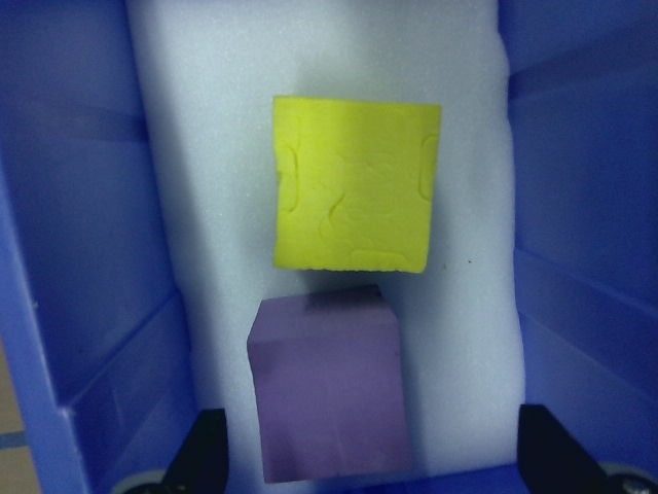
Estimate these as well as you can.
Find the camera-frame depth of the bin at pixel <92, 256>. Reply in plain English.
Seen from the camera, the bin at pixel <92, 256> lies at a depth of 162 millimetres.
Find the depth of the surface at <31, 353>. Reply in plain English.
Seen from the camera, the surface at <31, 353> lies at a depth of 131 millimetres.
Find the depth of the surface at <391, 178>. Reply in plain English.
Seen from the camera, the surface at <391, 178> lies at a depth of 168 millimetres.
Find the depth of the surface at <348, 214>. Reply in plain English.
Seen from the camera, the surface at <348, 214> lies at a depth of 170 millimetres.
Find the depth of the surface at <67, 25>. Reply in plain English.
Seen from the camera, the surface at <67, 25> lies at a depth of 161 millimetres.
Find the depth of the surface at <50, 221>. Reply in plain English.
Seen from the camera, the surface at <50, 221> lies at a depth of 140 millimetres.
